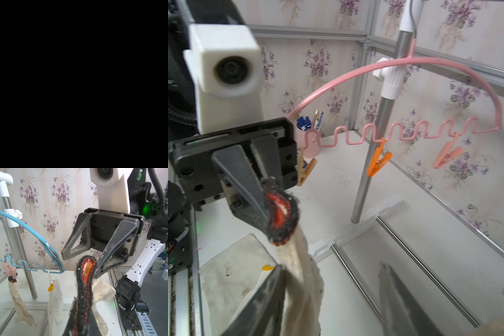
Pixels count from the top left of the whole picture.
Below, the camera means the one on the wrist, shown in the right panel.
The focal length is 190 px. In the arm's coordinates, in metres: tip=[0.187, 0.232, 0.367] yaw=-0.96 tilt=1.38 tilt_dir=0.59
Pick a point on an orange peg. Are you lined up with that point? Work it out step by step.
Orange peg: at (379, 163)
Going straight down, the gripper lands at: (324, 302)
Error right in the picture: about 0.106 m
Error up in the picture: about 0.251 m
Picture right, in the arm's axes = (cos(yaw), sin(yaw)) = (cos(-0.96), sin(-0.96)) = (0.574, -0.819)
Picture up, in the arm's axes = (-sin(yaw), cos(yaw)) = (0.819, 0.574)
Move = error right * picture right + error up * picture up = 0.106 * (0.574, -0.819) + 0.251 * (0.819, 0.574) = (0.266, 0.057) m
Goal = tip + move = (0.187, 0.232) + (0.266, 0.057) = (0.453, 0.289) m
Length of the move = sqrt(0.266^2 + 0.057^2) = 0.272 m
Lined up (within 0.02 m)? 0.272 >= 0.02, so no
